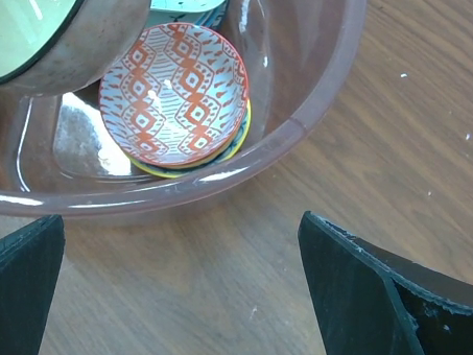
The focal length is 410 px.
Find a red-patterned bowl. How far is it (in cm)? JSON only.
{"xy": [173, 96], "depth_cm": 36.6}
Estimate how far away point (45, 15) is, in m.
0.244
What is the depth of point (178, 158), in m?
0.332
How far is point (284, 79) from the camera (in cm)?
41.8
